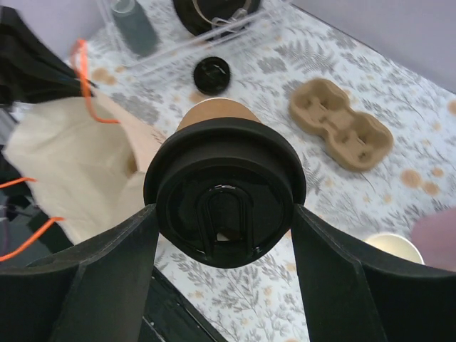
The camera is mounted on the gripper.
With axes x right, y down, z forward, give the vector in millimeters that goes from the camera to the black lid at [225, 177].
(-1, 2, 134)

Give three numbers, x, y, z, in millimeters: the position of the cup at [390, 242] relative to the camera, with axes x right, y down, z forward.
(230, 97, 394)

